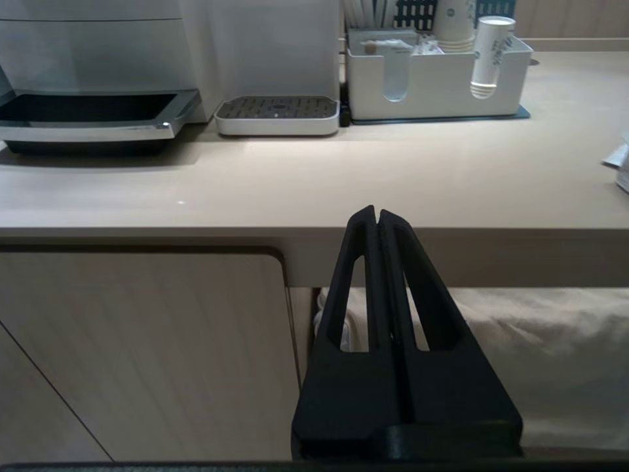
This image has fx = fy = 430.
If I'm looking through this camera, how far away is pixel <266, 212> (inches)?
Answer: 19.7
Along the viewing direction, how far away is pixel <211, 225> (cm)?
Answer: 48.6
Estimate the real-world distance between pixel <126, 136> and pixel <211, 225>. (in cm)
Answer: 19.5
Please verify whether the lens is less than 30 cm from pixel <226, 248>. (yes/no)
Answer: No.
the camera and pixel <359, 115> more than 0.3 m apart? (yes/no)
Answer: Yes.
